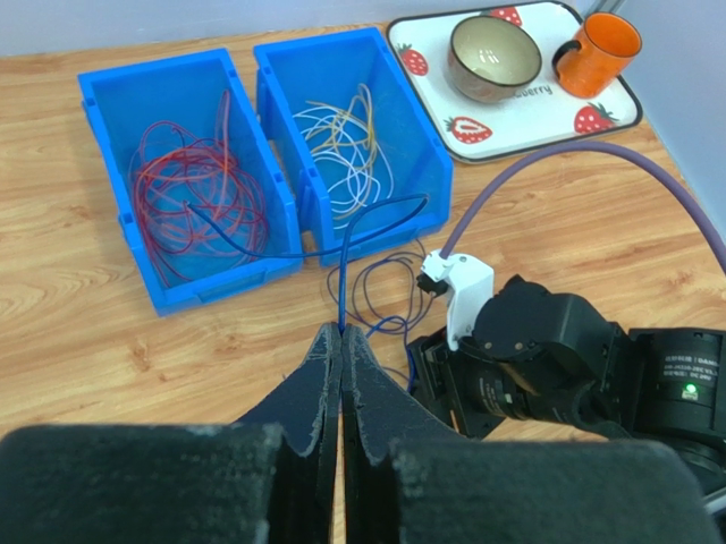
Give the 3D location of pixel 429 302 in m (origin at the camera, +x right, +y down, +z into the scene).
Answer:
(0.076, 0.035, 0.573)

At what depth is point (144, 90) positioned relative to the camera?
1.659ft

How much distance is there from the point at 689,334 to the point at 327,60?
1.531 ft

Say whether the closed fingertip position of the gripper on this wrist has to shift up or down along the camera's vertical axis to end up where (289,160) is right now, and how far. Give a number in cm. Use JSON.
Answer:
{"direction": "up", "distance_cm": 14.0}

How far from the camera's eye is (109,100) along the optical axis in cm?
49.8

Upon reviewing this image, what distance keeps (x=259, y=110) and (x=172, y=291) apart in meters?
0.237

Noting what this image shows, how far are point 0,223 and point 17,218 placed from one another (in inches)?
0.67

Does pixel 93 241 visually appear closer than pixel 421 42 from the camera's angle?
Yes

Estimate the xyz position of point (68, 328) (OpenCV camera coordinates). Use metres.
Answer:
(-0.297, 0.057, 0.479)

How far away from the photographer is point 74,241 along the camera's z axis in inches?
20.28

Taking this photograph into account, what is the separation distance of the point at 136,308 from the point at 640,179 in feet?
2.288

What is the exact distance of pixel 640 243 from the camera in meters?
0.673

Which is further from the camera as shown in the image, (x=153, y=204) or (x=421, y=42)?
(x=421, y=42)

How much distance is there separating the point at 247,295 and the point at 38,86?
0.374m

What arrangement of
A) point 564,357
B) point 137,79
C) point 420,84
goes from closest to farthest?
point 564,357, point 137,79, point 420,84

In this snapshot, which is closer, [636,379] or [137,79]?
[636,379]

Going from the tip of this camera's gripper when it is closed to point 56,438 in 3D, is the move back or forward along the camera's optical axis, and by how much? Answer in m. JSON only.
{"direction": "back", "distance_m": 0.117}

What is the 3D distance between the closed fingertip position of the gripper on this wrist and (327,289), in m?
0.406

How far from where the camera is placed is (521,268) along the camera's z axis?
61.8cm

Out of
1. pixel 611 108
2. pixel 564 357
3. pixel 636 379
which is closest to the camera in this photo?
pixel 564 357

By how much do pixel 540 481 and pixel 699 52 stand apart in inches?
36.23

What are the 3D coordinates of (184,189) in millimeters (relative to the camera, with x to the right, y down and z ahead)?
(-208, -96, 562)

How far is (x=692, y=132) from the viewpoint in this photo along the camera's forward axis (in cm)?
76.7

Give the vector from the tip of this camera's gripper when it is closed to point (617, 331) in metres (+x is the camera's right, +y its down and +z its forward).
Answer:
(0.167, 0.018, 0.164)

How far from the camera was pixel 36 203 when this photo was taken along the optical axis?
20.59 inches

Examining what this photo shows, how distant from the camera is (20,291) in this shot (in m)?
0.484

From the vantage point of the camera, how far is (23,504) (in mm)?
29
